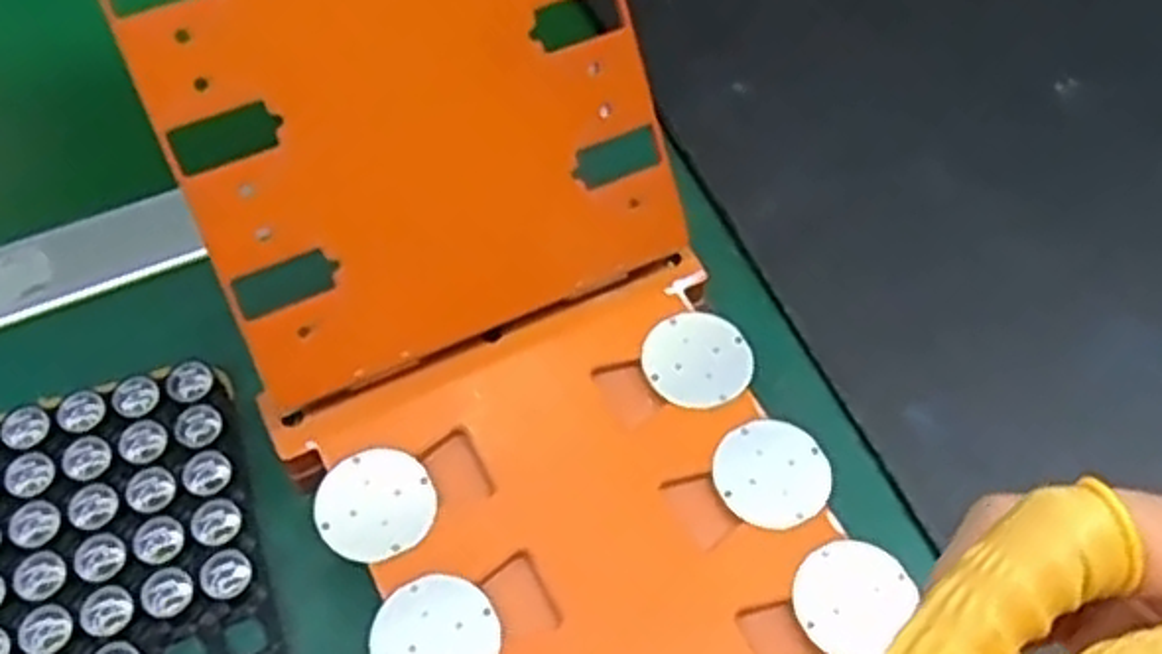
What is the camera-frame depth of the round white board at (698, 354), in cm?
40.3
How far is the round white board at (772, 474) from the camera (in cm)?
37.8
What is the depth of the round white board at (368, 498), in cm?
36.9
